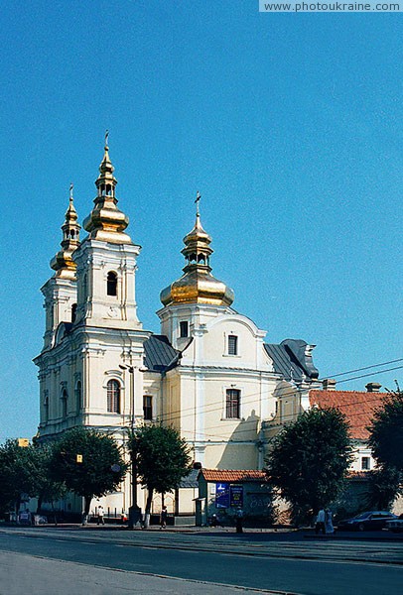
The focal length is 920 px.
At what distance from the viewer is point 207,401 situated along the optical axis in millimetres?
66250

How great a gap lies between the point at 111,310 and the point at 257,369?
38.8ft

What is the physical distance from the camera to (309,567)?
1759 centimetres

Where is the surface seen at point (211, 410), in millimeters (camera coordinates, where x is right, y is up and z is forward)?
(751, -8119, 66438)

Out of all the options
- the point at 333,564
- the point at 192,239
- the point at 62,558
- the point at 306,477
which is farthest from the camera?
the point at 192,239

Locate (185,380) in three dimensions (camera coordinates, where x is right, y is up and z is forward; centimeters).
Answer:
(-117, -592, 6588)

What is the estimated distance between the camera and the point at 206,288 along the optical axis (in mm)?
71562

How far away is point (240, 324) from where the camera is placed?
223ft

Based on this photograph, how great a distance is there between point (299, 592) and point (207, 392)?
53338 millimetres

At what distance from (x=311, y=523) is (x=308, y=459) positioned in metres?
3.30

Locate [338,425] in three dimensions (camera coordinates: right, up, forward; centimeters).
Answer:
(762, -712, 5109)

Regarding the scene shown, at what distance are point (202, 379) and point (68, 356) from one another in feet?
32.2

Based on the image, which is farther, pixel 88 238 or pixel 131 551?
pixel 88 238

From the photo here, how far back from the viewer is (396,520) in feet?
133

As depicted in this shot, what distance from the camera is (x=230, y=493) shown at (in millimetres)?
48812

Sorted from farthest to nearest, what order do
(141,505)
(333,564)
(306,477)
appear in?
(141,505) > (306,477) > (333,564)

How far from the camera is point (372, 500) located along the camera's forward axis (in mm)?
49719

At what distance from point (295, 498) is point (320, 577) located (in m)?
34.2

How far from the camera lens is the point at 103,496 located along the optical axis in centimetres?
5838

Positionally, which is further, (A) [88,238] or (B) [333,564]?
(A) [88,238]

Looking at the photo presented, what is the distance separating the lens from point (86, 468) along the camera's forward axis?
54.3 meters

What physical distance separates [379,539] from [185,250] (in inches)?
1724

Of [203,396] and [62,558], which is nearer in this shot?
[62,558]
